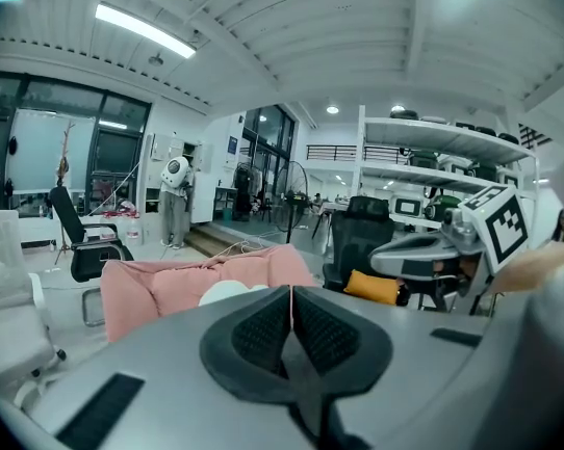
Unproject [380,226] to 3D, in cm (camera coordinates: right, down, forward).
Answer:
(76.4, 2.1, 109.6)

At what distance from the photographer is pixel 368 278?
1036 millimetres

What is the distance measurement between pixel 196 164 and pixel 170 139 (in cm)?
69.4

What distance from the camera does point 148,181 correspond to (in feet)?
6.923

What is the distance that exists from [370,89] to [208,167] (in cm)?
325.7

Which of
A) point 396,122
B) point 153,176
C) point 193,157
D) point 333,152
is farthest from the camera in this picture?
point 333,152

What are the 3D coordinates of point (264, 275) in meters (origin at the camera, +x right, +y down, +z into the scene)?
(-0.062, 0.184, 0.556)

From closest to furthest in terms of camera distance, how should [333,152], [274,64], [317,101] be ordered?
[274,64] → [317,101] → [333,152]

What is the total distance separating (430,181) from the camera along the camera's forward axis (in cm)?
119.7

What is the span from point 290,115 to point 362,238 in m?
6.686

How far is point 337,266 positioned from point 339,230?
0.277m

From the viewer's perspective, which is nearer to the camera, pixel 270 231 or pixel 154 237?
pixel 154 237

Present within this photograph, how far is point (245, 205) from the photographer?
440.1cm

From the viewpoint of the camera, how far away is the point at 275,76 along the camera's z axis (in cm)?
183.3

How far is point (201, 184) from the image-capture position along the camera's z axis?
2.915 metres

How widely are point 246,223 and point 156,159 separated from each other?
7.437ft

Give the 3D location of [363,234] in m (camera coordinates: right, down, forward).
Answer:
(0.624, 0.081, 1.117)

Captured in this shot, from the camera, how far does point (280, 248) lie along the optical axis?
64.1 cm

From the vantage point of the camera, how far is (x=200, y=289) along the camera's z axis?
0.406 m

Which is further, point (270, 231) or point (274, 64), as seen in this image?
point (270, 231)

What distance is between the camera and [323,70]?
1540 mm

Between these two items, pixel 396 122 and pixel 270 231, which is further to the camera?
pixel 270 231

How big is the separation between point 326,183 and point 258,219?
345.1 cm
